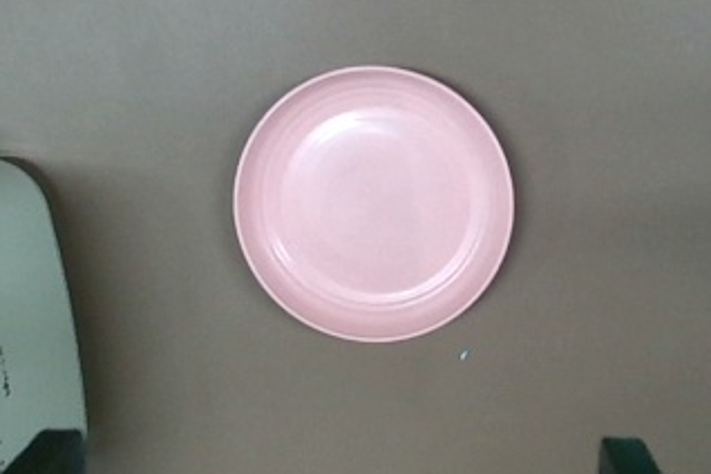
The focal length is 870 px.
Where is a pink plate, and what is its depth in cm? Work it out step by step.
Pixel: (374, 204)
Edge pixels: (233, 205), (515, 205)
Size in the image = 515 - 233 = 282 px
Actual size: about 20.3 cm
Distance from the camera = focal length * actual size / size in the image = 870 * 20.3 / 282 = 62.6 cm
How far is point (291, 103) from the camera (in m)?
0.619
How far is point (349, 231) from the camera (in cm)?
63.7
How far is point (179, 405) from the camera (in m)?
0.669
